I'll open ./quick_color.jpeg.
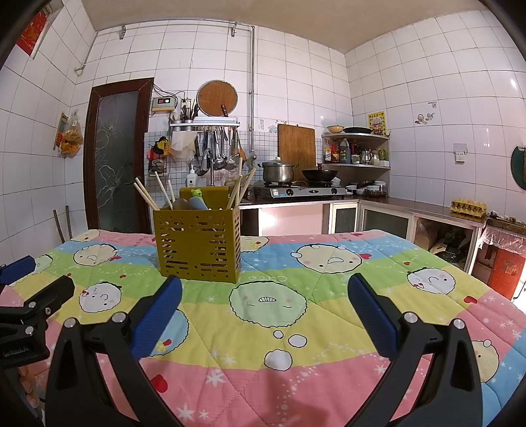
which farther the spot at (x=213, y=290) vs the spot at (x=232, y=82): the spot at (x=232, y=82)
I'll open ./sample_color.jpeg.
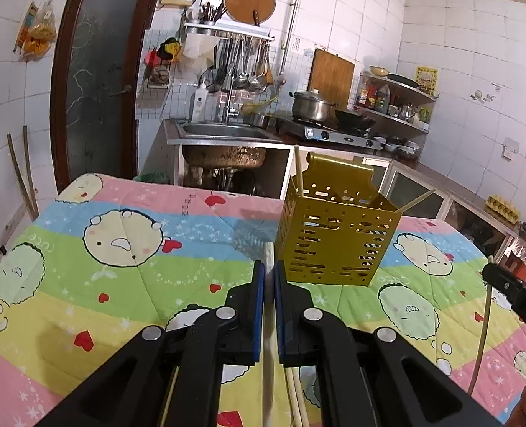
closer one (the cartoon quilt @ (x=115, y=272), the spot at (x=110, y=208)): the cartoon quilt @ (x=115, y=272)
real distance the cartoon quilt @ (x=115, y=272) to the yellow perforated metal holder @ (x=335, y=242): 0.29 m
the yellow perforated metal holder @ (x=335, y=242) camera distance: 0.29 m
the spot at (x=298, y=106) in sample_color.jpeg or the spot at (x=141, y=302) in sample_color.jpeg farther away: the spot at (x=298, y=106) in sample_color.jpeg
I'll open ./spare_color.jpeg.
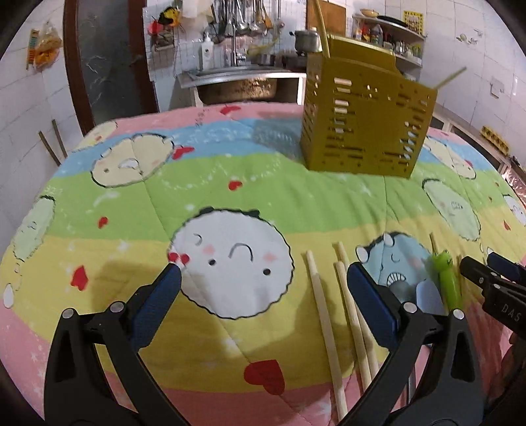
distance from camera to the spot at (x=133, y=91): 1.03 m
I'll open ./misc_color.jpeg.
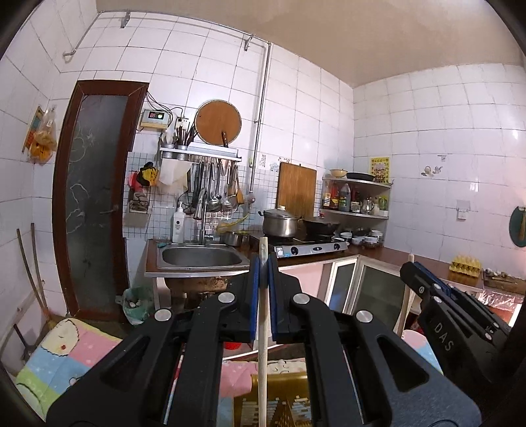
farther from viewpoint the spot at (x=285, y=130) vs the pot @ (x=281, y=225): the spot at (x=285, y=130)
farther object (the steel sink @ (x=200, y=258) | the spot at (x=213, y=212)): the spot at (x=213, y=212)
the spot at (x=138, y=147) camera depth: 1.16 m
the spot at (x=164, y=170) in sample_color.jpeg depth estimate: 1.49 m
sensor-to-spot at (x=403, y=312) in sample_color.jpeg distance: 0.28 m
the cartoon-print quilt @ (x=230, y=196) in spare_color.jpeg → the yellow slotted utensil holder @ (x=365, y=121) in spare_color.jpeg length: 0.16 m
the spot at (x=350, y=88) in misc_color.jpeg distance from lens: 2.17 m
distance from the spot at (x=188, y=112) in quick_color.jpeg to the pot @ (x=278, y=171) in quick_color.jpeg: 0.90 m
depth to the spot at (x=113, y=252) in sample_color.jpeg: 0.29 m
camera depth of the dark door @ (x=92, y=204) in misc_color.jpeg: 1.04 m
